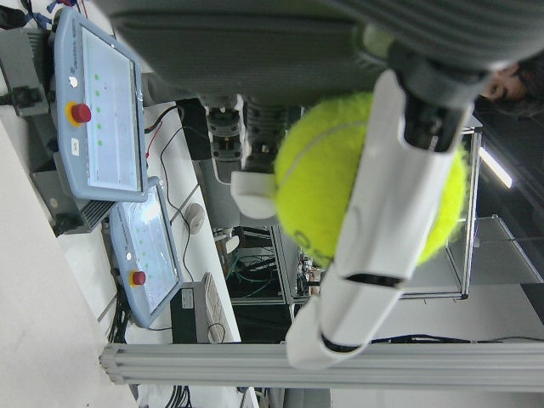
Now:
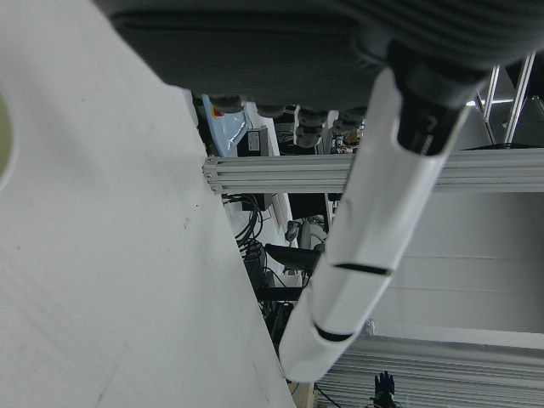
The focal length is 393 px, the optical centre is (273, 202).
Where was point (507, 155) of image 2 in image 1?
[411, 355]
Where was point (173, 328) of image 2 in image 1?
out of view
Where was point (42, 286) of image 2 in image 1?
out of view
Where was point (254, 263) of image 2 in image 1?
out of view
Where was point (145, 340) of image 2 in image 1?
out of view
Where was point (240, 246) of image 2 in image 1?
out of view
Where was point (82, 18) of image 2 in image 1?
out of view
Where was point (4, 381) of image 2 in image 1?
out of view
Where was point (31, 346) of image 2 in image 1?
out of view
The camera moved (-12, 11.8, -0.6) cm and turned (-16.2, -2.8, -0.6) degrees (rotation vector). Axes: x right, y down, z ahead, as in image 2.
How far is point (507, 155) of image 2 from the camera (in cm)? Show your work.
In image 1: (411, 355)
Lens distortion: small
Corrected for the turn = (411, 355) rotated by (16.2, 2.8, 0.6) degrees = (422, 240)
Parallax in x = 422 − 507 = -85 px
Pixels from centre = 422 − 273 = 149 px
Depth = (focal length × move right − pixels from centre × move ahead) ÷ parallax = (393 × (-12) − 149 × (-0.6)) ÷ (-85) = (-4716 − (-89.4)) ÷ (-85) = -4626.6 ÷ (-85) = 54.4 cm
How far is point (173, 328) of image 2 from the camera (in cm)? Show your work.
In image 1: out of view, so can't triangulate
Depth ≈ 59.9 cm
